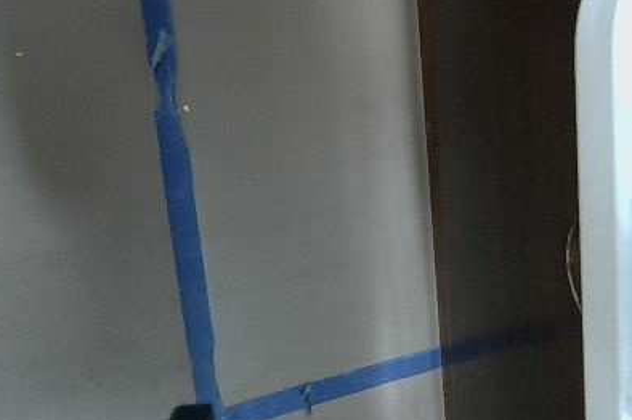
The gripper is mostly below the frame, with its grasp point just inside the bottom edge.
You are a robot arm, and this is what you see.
<question>Give the depth of the pale bar handle located at <616, 244> relative to the camera.</question>
<answer>approximately 14.9 cm</answer>
<question>Left or right: where is the pale bar handle located at <616, 244> relative to the jaws?</question>
<answer>right</answer>
